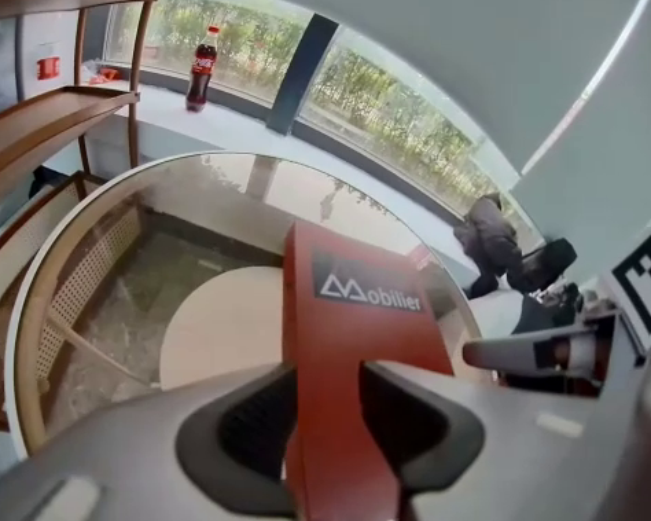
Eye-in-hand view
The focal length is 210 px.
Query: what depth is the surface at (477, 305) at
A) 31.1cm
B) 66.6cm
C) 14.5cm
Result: B
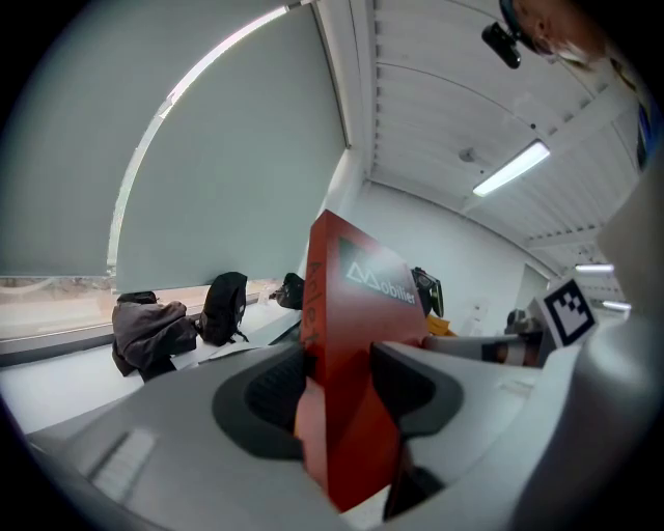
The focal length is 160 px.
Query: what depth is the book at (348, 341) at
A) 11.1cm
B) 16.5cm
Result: A
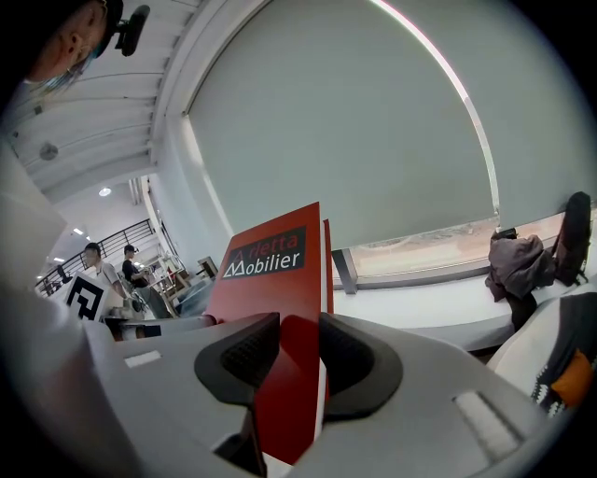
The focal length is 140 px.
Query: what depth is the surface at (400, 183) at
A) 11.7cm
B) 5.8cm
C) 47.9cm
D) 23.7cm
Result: C
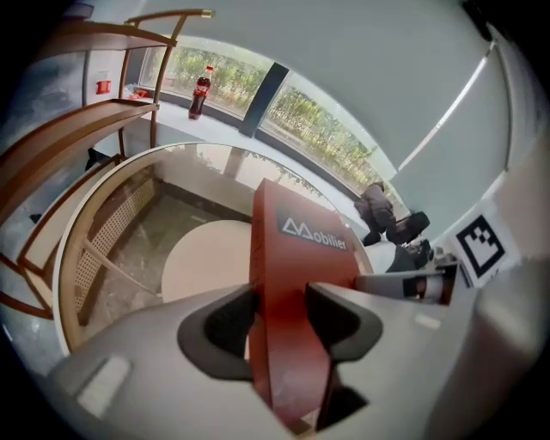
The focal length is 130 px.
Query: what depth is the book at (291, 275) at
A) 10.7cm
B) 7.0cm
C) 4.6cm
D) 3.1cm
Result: A
